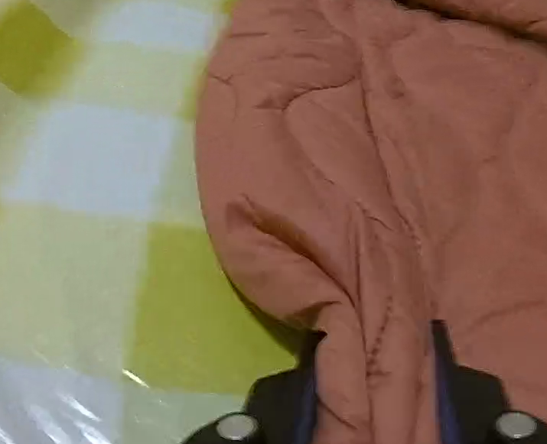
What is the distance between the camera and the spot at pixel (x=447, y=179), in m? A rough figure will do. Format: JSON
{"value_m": 0.17}

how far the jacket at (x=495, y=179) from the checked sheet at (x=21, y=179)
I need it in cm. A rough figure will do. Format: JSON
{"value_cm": 18}

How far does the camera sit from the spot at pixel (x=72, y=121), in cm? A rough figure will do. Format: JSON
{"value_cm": 18}

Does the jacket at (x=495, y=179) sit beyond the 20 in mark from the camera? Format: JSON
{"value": false}

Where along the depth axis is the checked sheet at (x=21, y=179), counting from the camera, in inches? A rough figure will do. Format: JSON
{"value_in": 6}

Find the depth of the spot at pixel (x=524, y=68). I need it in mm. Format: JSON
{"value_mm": 258}

